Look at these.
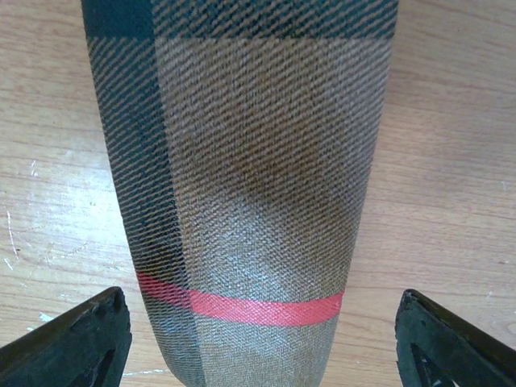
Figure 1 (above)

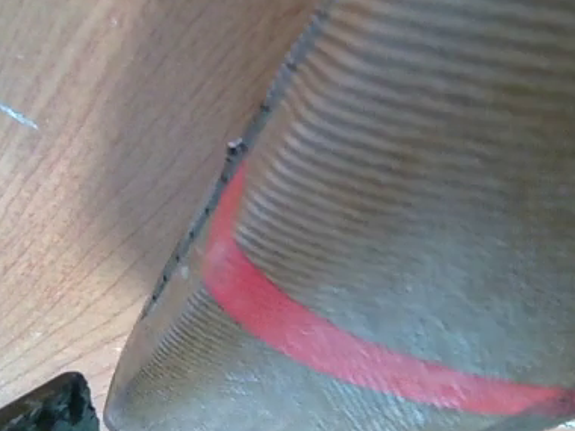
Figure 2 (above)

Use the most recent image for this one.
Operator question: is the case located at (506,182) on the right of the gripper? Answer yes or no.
Yes.
